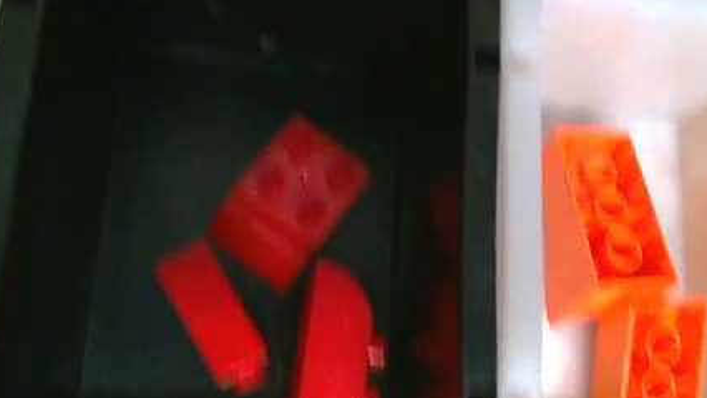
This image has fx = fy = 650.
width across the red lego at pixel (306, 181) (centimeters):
3
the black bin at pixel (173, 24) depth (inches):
8
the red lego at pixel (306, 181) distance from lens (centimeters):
21
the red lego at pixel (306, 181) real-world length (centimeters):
5
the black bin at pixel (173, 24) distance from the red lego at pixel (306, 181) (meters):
0.07
